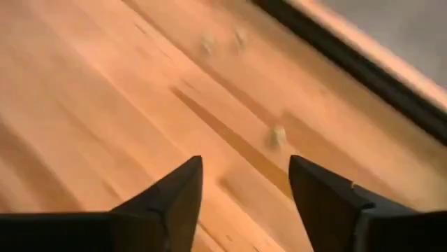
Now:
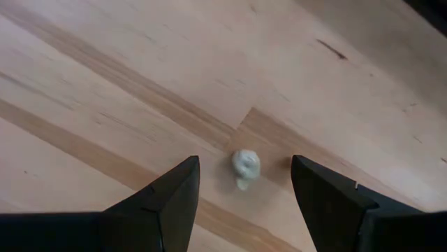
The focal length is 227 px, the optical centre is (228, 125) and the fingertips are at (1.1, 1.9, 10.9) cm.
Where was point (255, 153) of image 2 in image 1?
[284, 129]
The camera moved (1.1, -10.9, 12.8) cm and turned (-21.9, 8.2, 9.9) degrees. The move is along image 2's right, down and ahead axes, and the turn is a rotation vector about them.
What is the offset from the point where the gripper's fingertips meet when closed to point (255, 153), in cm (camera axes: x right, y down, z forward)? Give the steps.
In image 1: (284, 129)
Lens distortion: small
Without the rotation = (284, 129) rotated by (21.9, -8.2, -9.9) degrees = (245, 32)
Disparity in y = 32 - 153 = -121 px
Pixels from centre = 32 - 125 = -93 px
Depth = (focal length * move down - pixels from centre * move ahead) / disparity = (227 * (-10.9) - (-93) * 12.8) / (-121) = (-2474.3 - (-1190.4)) / (-121) = -1283.9 / (-121) = 10.6 cm
Right of the camera = (x - centre x) * depth / focal length = (255 - 228) * 10.6 / 227 = 1.3 cm
Down from the camera = (y - centre y) * depth / focal length = (153 - 125) * 10.6 / 227 = 1.3 cm
Offset = (right, down, depth) - fingertips = (1.3, 1.3, 10.6) - (1.1, 1.9, 10.9) = (0.2, -0.6, -0.3) cm
Is that point where the fingertips would close? yes
